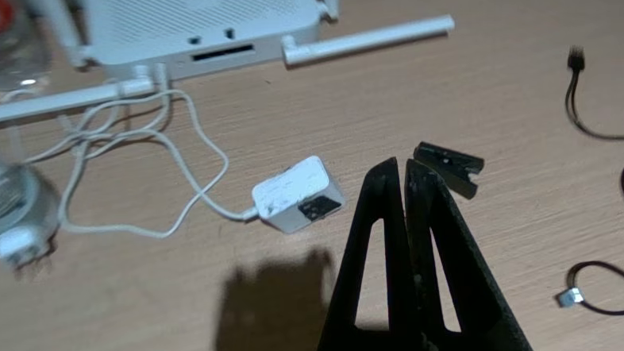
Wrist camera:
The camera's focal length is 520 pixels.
<question>If the image were flipped only top to bottom, which side of the antenna would the router be on, left or right?</question>
<answer>Right</answer>
<question>If y increases upward from the bottom of the image, is the y of the antenna minus the y of the scuffed white cube-shaped power adapter negative or positive?</question>
<answer>Positive</answer>
<question>If this picture were rotated 90 degrees clockwise, which of the scuffed white cube-shaped power adapter or the router would be further left?</question>
<answer>The scuffed white cube-shaped power adapter</answer>
<question>If the antenna were pushed straight toward the scuffed white cube-shaped power adapter, which way would it move from the camera's view, right or left?</question>
<answer>Right</answer>
